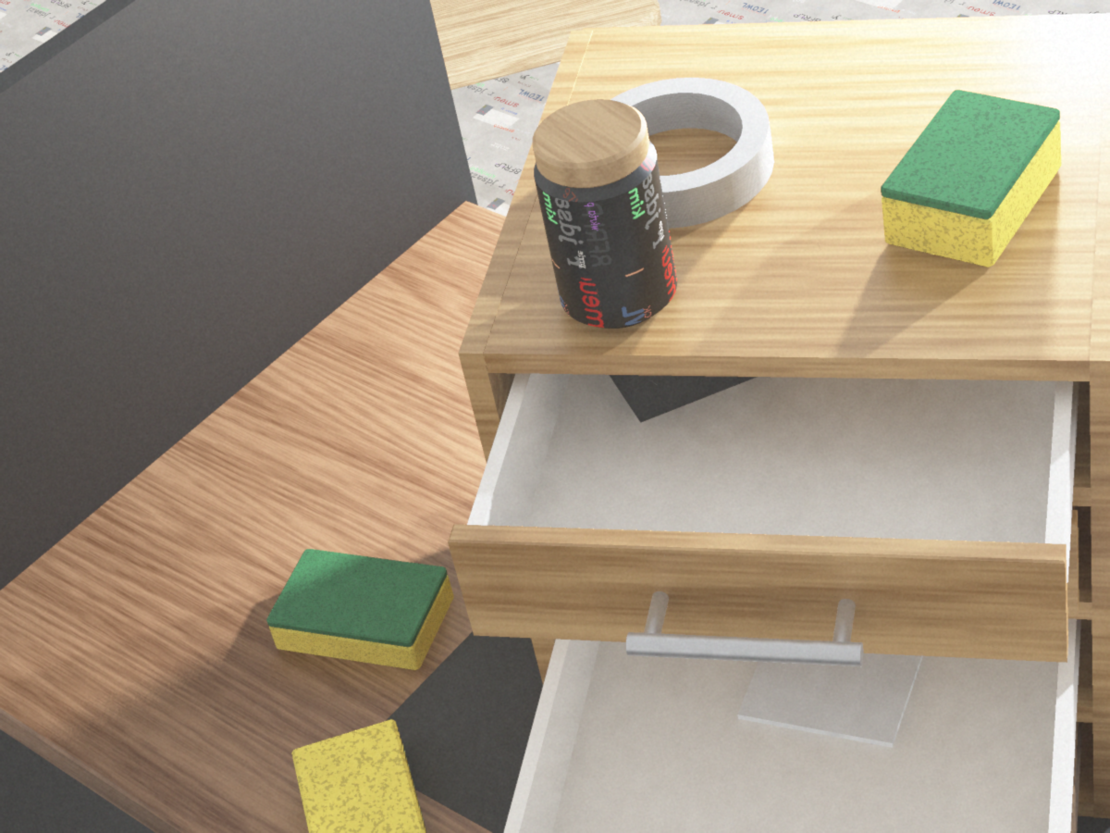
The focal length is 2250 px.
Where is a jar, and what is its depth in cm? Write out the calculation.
Pixel: (604, 213)
Edge pixels: (584, 101), (621, 327)
Span in the image = sqrt((621 - 584)^2 + (327 - 101)^2) = 229 px
Physical span ≈ 11.4 cm
Depth = focal length * physical span / span in the image = 2250 * 11.4 / 229 = 112.0 cm
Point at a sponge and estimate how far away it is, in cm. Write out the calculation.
Pixel: (361, 608)
Edge pixels: (279, 595), (442, 620)
Span in the image = sqrt((442 - 279)^2 + (620 - 595)^2) = 165 px
Physical span ≈ 11.1 cm
Depth = focal length * physical span / span in the image = 2250 * 11.1 / 165 = 151.4 cm
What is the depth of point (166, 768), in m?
1.439
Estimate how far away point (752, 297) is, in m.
1.138
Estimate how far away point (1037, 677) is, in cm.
124.8
